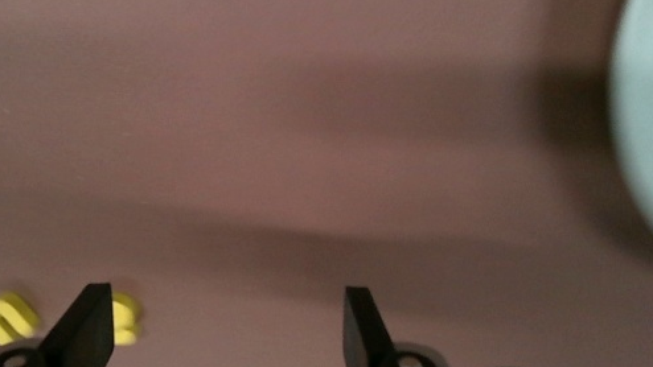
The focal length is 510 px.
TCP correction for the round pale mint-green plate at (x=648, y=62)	Right by 5.7 in and up by 3.1 in
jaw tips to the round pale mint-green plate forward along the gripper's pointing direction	0.8 in
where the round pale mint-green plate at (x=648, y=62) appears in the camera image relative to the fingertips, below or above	Above
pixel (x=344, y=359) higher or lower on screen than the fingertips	Lower
